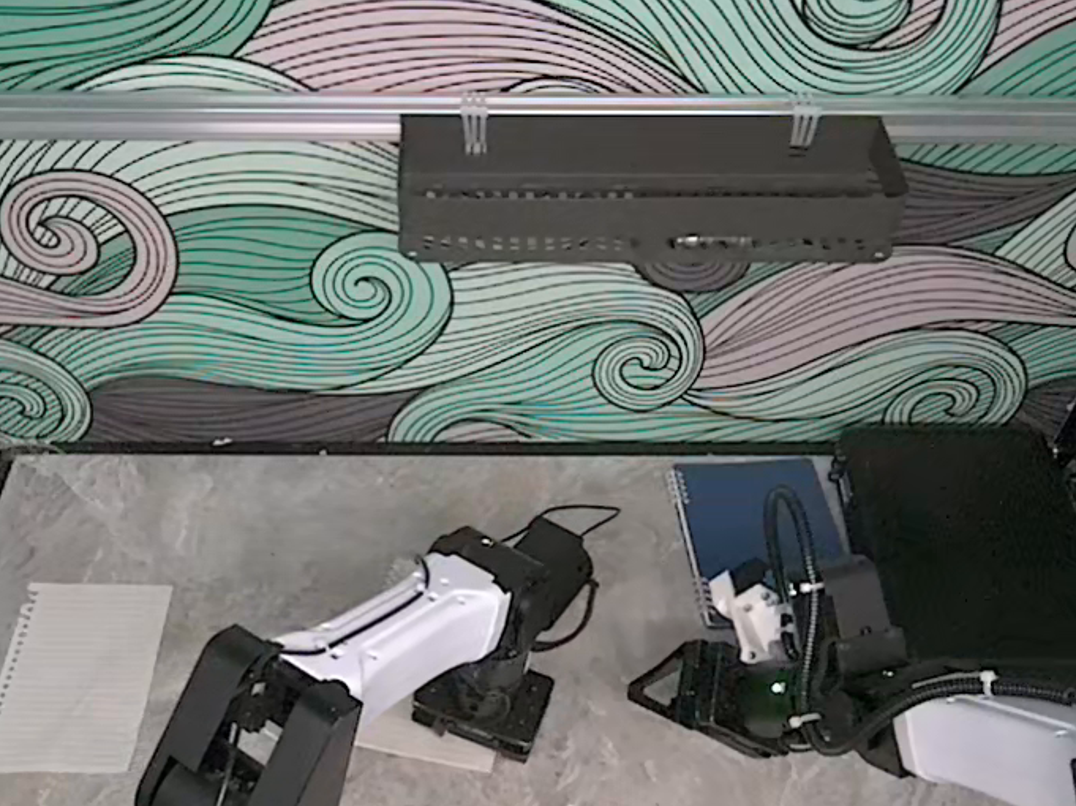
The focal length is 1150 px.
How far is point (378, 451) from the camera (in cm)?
126.8
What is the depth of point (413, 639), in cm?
66.9
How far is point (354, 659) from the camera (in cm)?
63.3
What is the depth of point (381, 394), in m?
1.22
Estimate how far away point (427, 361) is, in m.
1.18
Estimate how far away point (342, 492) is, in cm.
121.0
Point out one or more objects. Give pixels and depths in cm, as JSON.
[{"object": "blue cover notebook", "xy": [749, 511], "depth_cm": 117.9}]
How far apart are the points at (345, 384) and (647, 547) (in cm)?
36.2
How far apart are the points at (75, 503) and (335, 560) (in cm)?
28.4
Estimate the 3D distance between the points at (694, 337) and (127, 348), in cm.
58.0
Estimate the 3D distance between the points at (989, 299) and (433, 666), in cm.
76.9
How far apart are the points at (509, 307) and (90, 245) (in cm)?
40.7
